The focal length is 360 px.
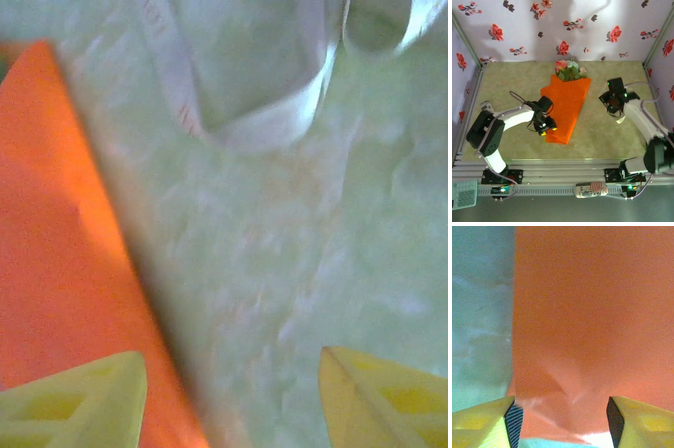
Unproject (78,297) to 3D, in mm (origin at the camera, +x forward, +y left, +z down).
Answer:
(275, 110, 55)

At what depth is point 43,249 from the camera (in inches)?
11.07

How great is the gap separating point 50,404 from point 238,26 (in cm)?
21.8

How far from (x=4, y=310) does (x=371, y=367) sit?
1.086 ft

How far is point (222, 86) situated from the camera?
227 mm

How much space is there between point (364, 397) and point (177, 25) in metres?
0.240

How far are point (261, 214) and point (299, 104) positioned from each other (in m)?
0.069

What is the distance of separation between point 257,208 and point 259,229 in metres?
0.014

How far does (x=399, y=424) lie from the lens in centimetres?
5.6

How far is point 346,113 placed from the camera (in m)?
0.197

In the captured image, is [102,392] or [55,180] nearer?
[102,392]

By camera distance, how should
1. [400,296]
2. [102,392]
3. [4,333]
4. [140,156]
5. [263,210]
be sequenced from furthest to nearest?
[4,333] > [140,156] > [263,210] > [400,296] > [102,392]

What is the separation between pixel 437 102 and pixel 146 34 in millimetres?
185

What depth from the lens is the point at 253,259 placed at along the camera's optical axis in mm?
234

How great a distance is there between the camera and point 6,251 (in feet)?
0.980

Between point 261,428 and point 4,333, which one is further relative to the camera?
point 4,333

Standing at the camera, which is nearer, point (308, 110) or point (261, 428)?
point (308, 110)

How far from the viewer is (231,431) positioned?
0.260 metres

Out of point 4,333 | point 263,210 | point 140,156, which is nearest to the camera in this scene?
point 263,210

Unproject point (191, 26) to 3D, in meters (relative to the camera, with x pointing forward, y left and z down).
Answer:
(0.231, 0.021, -0.126)

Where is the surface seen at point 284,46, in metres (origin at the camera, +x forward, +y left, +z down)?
(0.207, -0.035, -0.102)

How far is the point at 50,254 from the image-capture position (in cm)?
27.9

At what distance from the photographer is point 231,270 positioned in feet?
0.796
